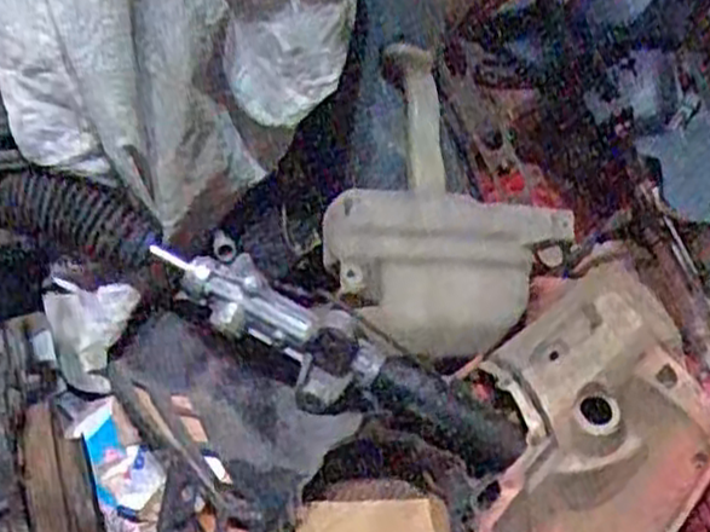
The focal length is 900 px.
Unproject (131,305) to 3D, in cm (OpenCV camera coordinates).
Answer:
(-24.7, 4.3, 99.9)

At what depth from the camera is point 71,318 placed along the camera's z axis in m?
1.045

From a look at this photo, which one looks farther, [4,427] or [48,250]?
[48,250]

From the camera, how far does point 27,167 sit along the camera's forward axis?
34.50 inches

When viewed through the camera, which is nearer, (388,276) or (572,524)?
(572,524)

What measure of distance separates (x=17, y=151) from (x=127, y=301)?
212 mm

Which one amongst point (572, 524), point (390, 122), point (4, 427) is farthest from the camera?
point (390, 122)

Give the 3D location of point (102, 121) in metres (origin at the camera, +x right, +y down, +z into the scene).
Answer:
(-0.249, -0.142, 0.891)

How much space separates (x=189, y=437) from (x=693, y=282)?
628 millimetres

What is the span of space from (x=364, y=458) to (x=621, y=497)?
0.265m

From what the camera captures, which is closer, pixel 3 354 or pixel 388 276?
pixel 3 354

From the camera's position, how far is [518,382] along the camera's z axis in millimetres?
961

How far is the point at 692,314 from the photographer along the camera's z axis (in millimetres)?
1106

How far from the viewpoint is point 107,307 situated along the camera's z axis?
39.95 inches

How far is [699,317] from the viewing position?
3.595 ft

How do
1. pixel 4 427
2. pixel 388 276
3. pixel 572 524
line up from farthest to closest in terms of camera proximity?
pixel 388 276, pixel 572 524, pixel 4 427

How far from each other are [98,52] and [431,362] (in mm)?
486

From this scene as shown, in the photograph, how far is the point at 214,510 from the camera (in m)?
0.891

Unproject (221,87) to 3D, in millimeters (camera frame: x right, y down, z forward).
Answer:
(-139, -186, 944)

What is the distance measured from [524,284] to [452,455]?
0.236m

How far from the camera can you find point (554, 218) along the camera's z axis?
3.529 ft

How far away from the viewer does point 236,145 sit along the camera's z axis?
1015mm

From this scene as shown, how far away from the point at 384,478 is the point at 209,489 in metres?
0.188
